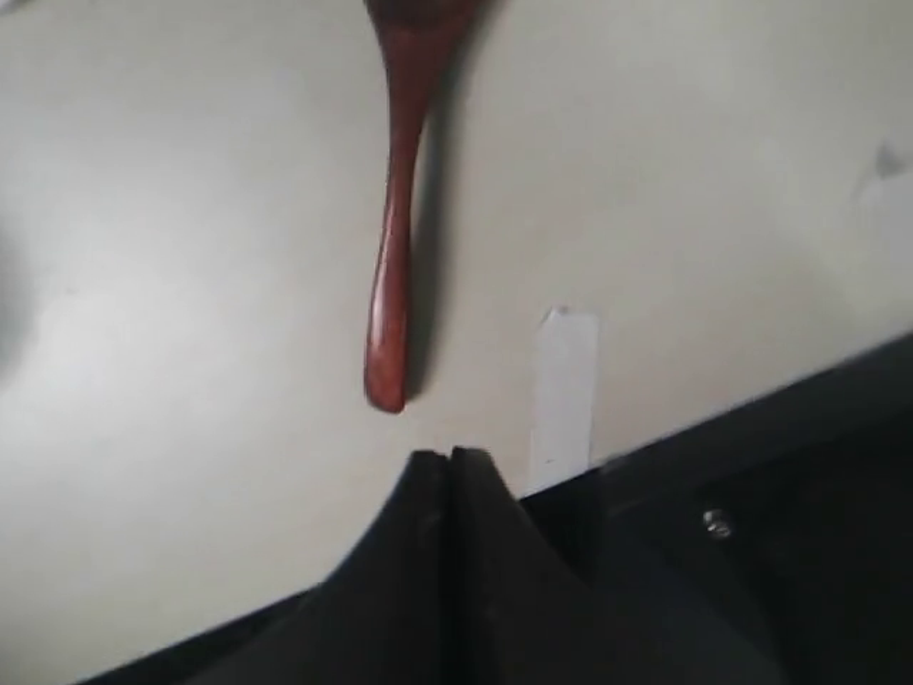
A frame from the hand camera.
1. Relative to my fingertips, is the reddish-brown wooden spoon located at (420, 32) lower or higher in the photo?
Higher
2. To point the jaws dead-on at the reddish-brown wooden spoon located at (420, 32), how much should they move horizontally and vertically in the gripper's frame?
Left: 8 mm, up: 76 mm
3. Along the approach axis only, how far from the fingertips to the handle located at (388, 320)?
106 mm
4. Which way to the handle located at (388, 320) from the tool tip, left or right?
Left
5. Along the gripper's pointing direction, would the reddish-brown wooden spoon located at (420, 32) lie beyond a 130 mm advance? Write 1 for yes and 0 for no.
0
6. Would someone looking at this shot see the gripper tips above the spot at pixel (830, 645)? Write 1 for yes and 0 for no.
1
